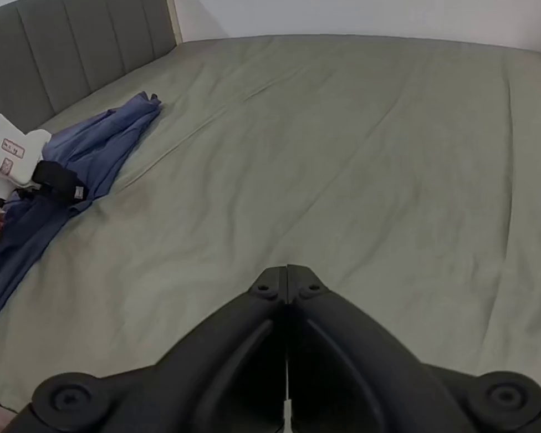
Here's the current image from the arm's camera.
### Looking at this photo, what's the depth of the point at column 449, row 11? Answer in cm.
71.3

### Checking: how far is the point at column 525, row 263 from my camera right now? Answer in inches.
9.9

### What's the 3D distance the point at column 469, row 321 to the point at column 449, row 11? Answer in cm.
93.5

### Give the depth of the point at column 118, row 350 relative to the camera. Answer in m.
0.264

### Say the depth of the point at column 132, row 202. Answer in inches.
16.3

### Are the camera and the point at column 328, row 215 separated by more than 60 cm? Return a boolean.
False

